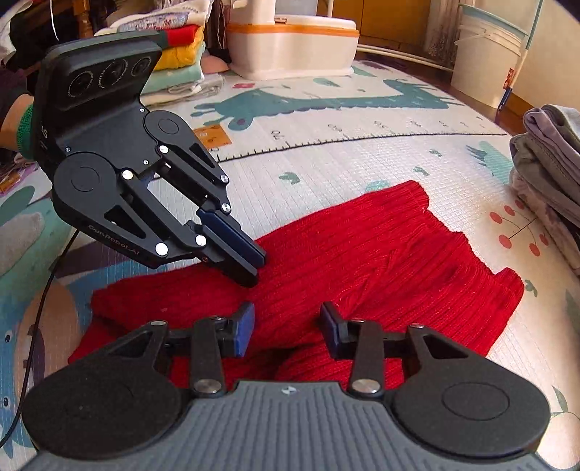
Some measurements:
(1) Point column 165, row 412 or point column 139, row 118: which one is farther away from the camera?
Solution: Point column 139, row 118, by depth.
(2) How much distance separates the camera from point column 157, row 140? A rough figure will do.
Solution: Maybe 165 mm.
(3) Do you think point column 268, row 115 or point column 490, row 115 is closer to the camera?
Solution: Point column 268, row 115, by the look of it.
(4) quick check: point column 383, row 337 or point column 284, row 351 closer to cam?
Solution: Point column 383, row 337 is closer to the camera.
